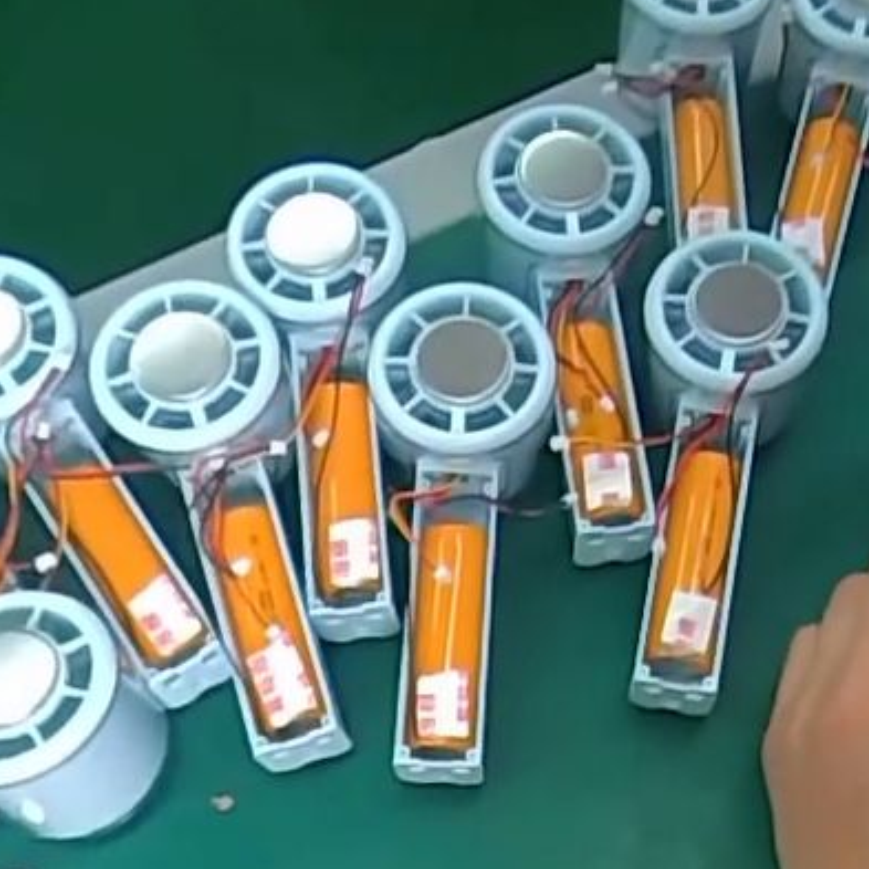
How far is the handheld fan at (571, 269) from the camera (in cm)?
43.3
